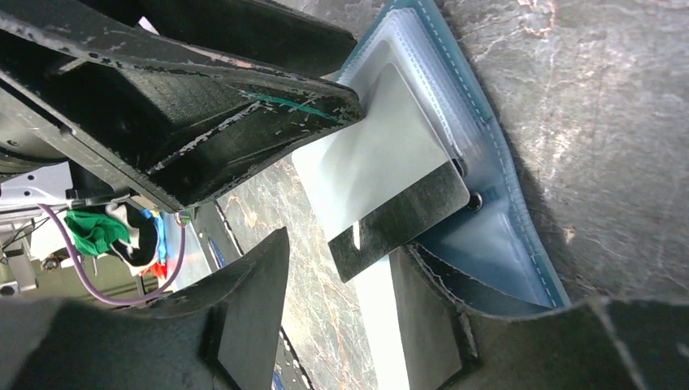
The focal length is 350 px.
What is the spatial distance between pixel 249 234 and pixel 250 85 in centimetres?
23.4

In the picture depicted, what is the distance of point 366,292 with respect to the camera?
16.0 centimetres

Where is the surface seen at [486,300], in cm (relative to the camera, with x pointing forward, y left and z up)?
(7.5, -3.1, -2.2)

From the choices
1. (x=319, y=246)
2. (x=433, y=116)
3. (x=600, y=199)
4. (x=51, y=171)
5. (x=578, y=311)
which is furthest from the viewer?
(x=51, y=171)

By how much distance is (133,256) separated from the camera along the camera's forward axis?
90.6 cm

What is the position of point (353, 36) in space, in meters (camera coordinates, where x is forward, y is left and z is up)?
(0.158, -0.005, 0.072)

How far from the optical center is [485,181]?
0.352 ft

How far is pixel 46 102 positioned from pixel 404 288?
119 mm

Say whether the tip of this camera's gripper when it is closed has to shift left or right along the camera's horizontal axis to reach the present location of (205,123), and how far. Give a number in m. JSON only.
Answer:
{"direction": "left", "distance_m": 0.047}

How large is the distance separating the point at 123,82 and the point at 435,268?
0.112m

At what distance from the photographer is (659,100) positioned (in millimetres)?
77

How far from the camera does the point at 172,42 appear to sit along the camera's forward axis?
10.5 centimetres

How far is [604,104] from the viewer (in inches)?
3.35

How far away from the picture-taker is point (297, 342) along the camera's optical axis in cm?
27.4

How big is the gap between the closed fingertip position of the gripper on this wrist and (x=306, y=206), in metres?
0.078

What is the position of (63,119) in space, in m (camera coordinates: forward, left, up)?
(0.102, 0.082, 0.023)

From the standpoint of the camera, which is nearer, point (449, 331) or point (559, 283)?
point (449, 331)

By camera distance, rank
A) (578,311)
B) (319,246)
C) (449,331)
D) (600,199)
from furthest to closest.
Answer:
(319,246) > (600,199) > (449,331) > (578,311)

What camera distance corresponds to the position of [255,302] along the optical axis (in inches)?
3.52

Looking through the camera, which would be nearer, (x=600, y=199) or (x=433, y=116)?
(x=600, y=199)

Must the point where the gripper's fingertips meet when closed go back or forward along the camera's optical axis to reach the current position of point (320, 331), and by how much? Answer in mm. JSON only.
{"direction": "forward", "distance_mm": 87}

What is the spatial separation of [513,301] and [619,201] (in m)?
0.041

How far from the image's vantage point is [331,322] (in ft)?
0.730

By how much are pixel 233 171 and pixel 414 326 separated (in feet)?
0.288

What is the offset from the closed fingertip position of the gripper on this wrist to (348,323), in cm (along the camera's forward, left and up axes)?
(5.5, -0.5, -5.8)

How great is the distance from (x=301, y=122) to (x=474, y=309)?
8.7 cm

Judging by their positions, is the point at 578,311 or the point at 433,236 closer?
the point at 578,311
